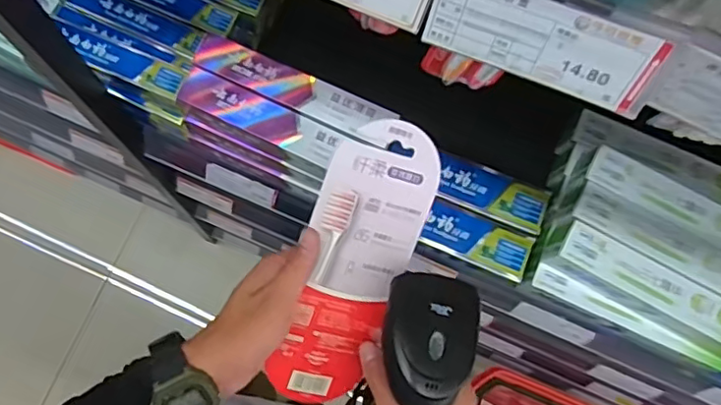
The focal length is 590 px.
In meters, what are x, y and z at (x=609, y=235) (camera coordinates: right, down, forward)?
(0.254, 0.034, 0.636)

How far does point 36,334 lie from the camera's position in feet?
6.52

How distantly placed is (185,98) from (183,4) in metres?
0.15

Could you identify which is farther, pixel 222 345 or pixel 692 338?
pixel 692 338

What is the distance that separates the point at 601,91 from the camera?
0.886 ft

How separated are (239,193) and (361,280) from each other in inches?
13.36

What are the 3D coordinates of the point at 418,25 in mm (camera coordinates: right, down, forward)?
(26, -81, 277)

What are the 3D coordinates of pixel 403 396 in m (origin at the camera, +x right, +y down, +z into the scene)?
(0.028, 0.127, 0.391)

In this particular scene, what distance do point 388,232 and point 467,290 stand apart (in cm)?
6.8

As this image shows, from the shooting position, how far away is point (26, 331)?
195.8 centimetres

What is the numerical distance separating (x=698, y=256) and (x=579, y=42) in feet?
1.55

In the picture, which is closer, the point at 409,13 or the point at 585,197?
the point at 409,13

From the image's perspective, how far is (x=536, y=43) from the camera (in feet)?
0.87

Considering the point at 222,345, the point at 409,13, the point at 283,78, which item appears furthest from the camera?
the point at 283,78

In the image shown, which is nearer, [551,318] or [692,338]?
[692,338]

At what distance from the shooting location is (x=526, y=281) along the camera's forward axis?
694 mm

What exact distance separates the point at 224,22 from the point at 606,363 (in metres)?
0.71

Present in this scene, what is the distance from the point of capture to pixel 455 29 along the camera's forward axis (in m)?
0.27

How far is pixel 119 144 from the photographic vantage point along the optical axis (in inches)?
28.12

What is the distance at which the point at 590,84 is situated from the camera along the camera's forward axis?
26.9cm

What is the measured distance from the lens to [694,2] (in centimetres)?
36.5

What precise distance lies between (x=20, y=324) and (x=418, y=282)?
1.99 m

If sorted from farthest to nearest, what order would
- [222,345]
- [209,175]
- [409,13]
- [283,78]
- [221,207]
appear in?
[221,207]
[209,175]
[283,78]
[222,345]
[409,13]
